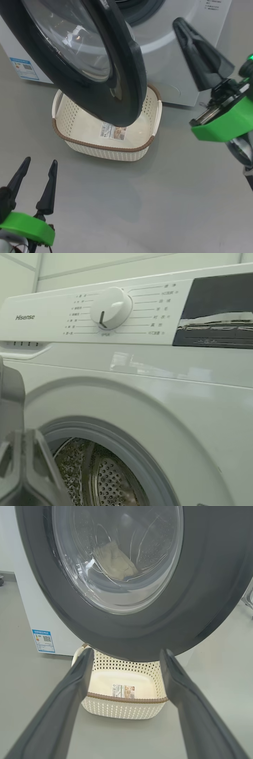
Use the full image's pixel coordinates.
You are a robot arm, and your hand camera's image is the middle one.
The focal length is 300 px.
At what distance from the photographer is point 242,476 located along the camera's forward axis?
13.02 inches

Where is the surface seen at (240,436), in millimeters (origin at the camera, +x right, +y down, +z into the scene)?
(106, 56, 336)

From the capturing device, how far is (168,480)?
38.1 centimetres

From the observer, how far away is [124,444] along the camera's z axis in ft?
1.360

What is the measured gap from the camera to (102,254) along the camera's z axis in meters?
1.281

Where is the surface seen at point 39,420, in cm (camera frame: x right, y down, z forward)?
(-14.2, 6.9, 49.9)

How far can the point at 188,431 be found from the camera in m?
0.365

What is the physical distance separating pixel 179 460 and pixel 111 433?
0.094 m

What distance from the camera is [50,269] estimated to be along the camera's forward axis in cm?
140.9

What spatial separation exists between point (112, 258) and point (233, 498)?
1113mm

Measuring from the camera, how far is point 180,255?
114.0 cm

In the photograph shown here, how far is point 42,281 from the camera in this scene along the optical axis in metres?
1.428
